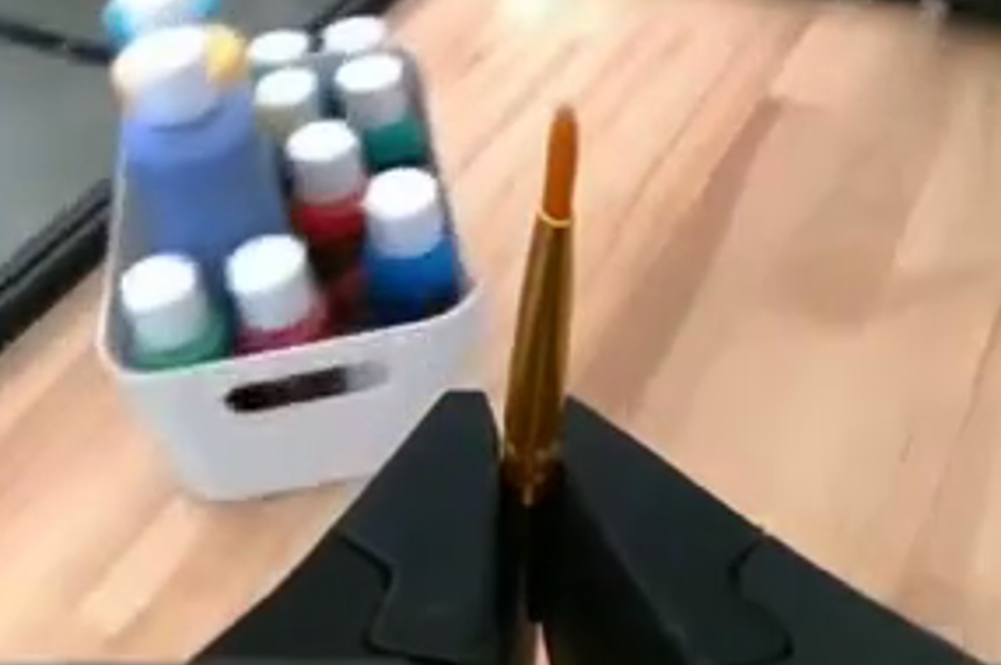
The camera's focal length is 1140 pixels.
Question: 0.019 m of clearance, enough for the bottle at (197,148)? True or false?
Answer: false

Question: Which one is farther, camera-wise: the bottle at (197,148) or the thin orange paintbrush? Reply in plain English.
Answer: It's the bottle.

Question: Can you estimate how long the bottle at (197,148) is? Report lengths in meters. Reply in plain English.
Answer: It's about 0.080 m long.

